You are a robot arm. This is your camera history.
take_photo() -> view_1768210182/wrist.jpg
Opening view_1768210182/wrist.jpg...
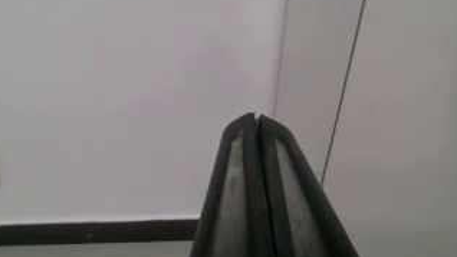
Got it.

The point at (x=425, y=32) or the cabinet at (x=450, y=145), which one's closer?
the point at (x=425, y=32)
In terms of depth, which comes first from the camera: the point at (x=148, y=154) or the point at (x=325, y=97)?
the point at (x=325, y=97)
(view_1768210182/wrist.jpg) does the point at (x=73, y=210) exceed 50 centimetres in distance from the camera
yes
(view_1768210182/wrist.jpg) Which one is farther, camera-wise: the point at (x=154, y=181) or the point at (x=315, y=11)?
the point at (x=154, y=181)
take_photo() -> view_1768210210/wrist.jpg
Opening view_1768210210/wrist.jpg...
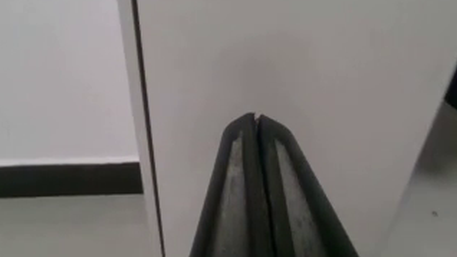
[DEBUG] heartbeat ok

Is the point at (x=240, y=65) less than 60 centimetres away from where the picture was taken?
yes
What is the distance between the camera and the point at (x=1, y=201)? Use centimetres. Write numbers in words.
eighty-eight centimetres
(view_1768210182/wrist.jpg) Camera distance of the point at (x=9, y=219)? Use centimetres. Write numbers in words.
one hundred ten centimetres
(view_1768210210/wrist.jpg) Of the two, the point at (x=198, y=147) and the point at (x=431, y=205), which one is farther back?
the point at (x=431, y=205)
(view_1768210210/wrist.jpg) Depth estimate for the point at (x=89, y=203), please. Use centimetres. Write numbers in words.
eighty-eight centimetres
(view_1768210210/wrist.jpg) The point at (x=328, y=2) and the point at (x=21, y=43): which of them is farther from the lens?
the point at (x=21, y=43)
